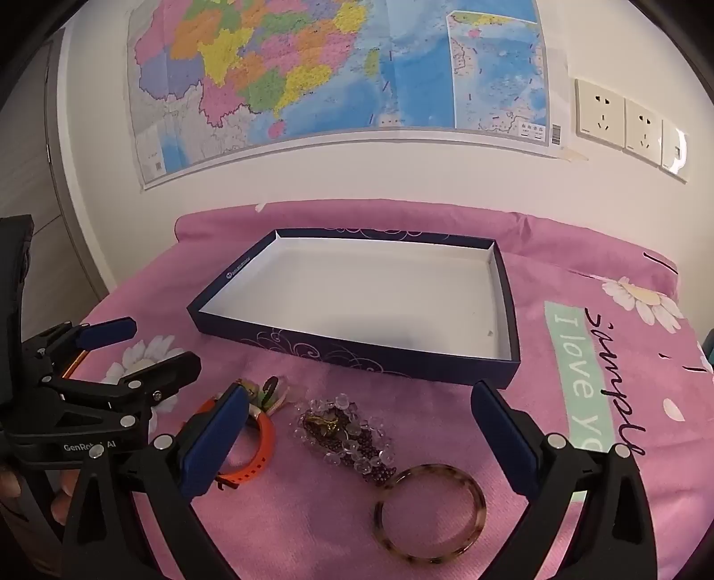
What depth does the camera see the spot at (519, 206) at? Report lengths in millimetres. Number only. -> 327
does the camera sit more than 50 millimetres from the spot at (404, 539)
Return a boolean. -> True
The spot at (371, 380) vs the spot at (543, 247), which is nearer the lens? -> spot at (371, 380)
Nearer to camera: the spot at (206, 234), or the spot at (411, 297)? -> spot at (411, 297)
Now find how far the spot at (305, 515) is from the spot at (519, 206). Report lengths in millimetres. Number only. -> 427
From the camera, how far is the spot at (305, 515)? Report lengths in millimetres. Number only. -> 123
